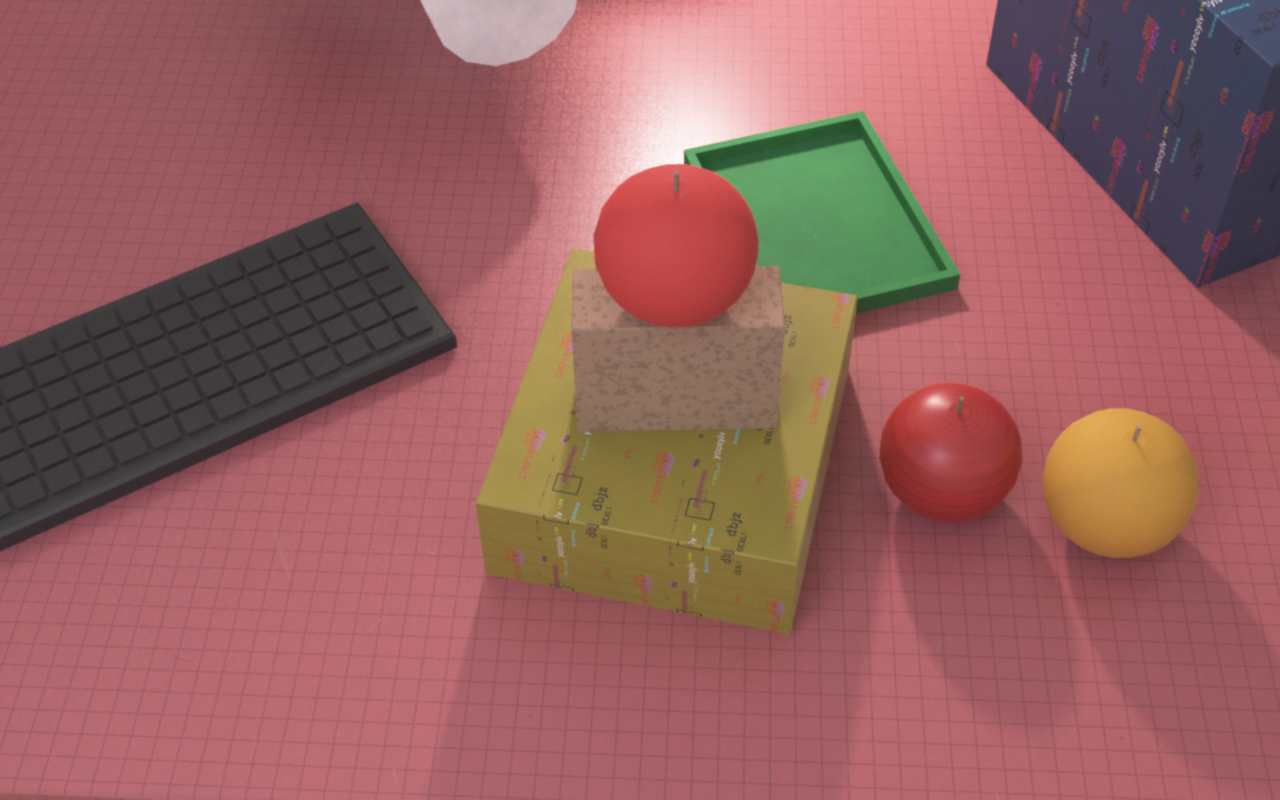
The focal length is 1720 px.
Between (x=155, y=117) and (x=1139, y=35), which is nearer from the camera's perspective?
(x=1139, y=35)

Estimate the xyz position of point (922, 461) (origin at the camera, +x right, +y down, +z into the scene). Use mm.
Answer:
(142, 31, 864)

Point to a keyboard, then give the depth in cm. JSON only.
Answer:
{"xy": [203, 366], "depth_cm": 96.1}

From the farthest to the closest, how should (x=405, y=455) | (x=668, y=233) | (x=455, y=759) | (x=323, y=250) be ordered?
(x=323, y=250) → (x=405, y=455) → (x=455, y=759) → (x=668, y=233)

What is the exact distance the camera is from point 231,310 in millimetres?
992

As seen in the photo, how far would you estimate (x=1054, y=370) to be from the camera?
97.4 cm

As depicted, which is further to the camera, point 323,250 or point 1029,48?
point 1029,48

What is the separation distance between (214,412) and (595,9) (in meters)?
0.42

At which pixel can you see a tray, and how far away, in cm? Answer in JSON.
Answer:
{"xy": [834, 211], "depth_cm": 105.4}

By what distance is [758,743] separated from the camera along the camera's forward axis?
32.49 inches

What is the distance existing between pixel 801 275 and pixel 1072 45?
0.725 ft

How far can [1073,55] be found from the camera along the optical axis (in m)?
1.05

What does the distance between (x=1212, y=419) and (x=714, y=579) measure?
31.0 centimetres

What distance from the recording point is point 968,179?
1.08m

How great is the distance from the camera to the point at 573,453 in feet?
2.82

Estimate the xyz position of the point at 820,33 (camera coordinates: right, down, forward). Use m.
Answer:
(0.123, -0.250, 1.170)

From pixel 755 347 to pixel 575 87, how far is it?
14.88 inches

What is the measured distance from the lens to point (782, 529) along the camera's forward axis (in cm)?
82.9

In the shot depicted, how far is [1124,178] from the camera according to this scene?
104.2 centimetres
